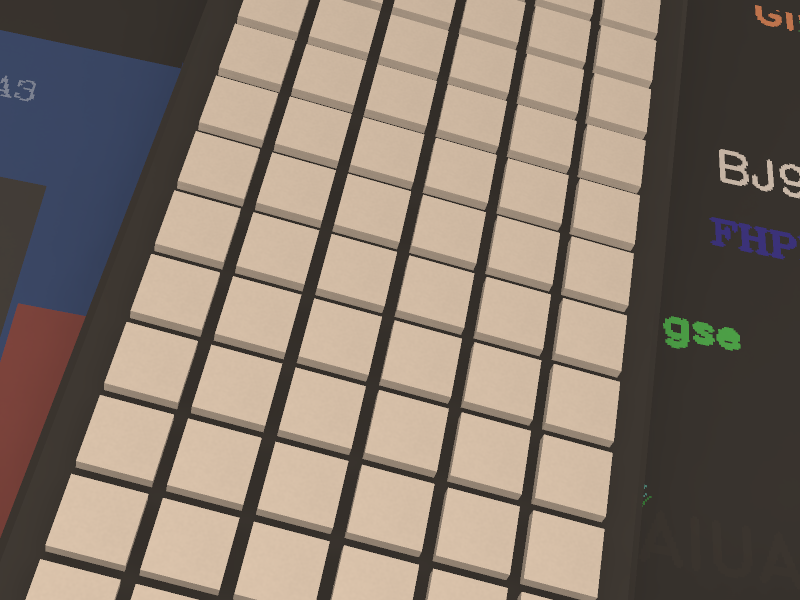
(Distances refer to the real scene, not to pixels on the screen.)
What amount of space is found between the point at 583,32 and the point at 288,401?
0.480ft

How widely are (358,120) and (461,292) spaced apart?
0.186 ft

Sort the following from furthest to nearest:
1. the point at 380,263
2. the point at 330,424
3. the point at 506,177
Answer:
1. the point at 506,177
2. the point at 380,263
3. the point at 330,424

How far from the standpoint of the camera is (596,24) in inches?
15.28

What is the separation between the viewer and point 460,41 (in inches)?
14.53

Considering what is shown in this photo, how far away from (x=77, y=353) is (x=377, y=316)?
0.067m

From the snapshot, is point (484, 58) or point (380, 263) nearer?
point (380, 263)

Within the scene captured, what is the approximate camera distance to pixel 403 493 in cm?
29.2

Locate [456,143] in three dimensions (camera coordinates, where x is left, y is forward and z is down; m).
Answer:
(-0.014, 0.353, -0.040)

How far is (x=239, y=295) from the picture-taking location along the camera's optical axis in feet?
1.020

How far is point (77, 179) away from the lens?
340mm

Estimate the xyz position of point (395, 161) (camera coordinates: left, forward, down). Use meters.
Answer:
(0.001, 0.342, -0.034)

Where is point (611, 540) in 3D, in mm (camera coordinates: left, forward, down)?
(-46, 300, 52)

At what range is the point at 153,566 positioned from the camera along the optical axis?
27.2 centimetres

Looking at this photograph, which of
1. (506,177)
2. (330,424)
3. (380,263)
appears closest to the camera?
(330,424)

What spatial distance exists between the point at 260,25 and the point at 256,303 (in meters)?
0.087

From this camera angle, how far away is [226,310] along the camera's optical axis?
1.011ft

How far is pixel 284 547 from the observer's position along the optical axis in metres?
0.280

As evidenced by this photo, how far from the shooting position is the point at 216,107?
339mm

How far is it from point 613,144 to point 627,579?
0.119 m

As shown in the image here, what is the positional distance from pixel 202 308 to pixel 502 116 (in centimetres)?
9.9

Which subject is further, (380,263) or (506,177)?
(506,177)
